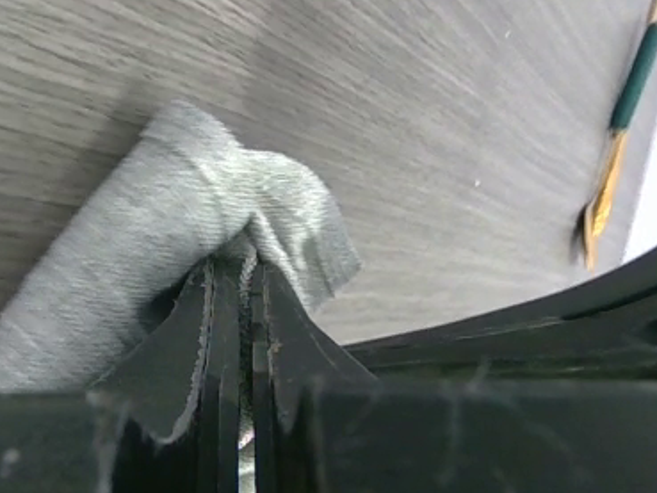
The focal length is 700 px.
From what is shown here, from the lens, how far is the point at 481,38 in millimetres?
277

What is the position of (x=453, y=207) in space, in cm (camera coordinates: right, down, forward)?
(5.0, -1.6, 29.0)

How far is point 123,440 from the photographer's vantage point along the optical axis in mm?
37

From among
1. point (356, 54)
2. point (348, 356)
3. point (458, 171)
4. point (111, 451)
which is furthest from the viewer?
point (458, 171)

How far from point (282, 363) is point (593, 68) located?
397 mm

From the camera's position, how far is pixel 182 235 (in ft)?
0.426

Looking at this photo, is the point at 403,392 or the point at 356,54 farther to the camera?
the point at 356,54

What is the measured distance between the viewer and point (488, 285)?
35.0 centimetres

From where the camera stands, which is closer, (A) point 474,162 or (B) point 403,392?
(B) point 403,392

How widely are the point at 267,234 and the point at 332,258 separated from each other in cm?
2.0

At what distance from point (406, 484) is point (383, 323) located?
227 millimetres

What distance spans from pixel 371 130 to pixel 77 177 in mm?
112

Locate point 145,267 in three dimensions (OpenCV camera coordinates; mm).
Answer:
(-34, 4, 127)

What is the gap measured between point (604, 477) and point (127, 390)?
0.060 meters

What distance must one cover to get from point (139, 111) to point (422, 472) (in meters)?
0.119

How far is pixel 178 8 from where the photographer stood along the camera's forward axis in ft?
0.458

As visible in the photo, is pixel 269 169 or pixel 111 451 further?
pixel 269 169

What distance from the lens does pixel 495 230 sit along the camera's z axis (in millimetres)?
342

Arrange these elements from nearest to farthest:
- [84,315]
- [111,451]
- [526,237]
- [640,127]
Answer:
1. [111,451]
2. [84,315]
3. [526,237]
4. [640,127]

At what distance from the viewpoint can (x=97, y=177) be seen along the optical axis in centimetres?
13.2

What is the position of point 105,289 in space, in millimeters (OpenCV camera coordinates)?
(-40, 8, 124)

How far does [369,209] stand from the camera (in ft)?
0.753

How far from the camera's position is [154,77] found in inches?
5.46
